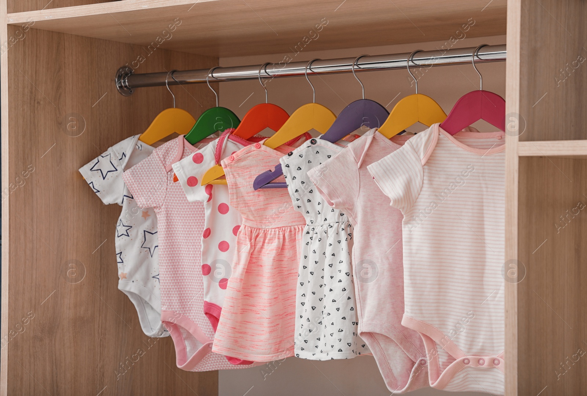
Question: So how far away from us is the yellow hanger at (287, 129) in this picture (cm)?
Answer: It's roughly 129 centimetres from the lens.

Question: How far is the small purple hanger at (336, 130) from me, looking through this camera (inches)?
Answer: Somewhere near 49 inches.

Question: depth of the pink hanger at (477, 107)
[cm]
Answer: That's 117 centimetres.

